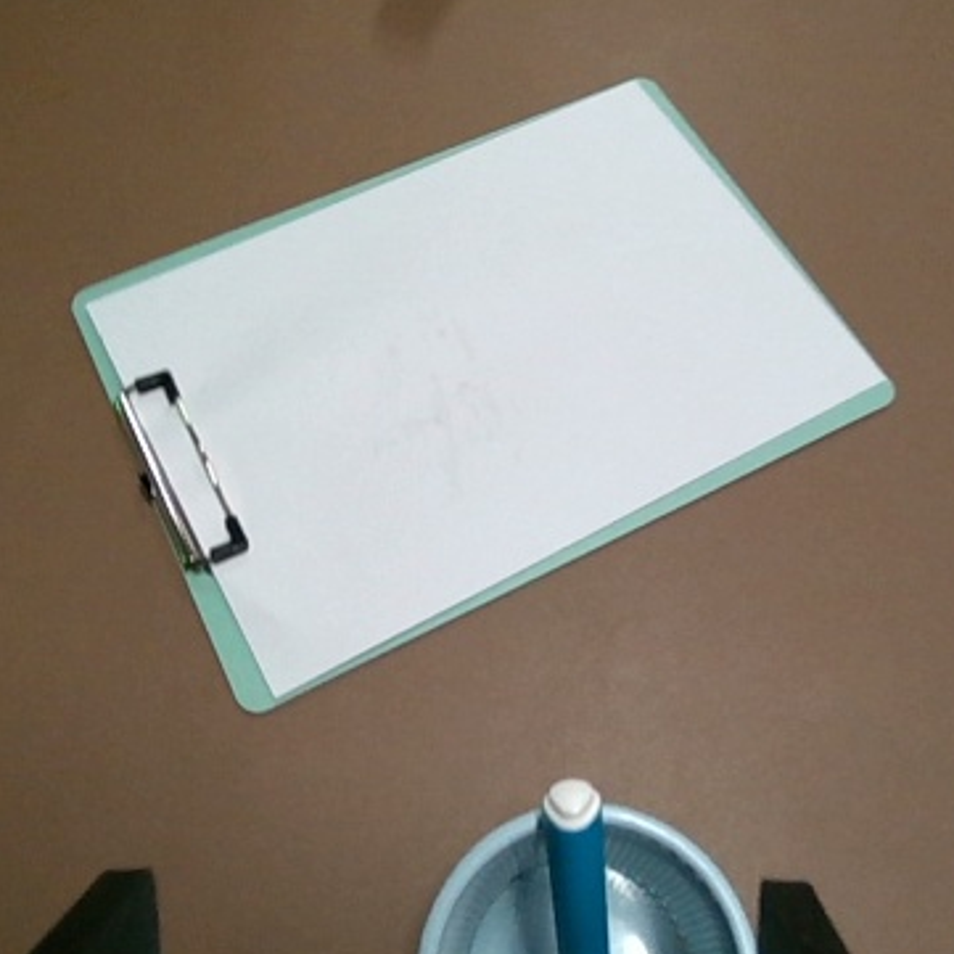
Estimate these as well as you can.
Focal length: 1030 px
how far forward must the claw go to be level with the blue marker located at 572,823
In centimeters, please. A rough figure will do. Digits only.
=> 9
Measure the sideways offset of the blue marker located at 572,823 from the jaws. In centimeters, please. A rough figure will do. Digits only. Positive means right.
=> 2
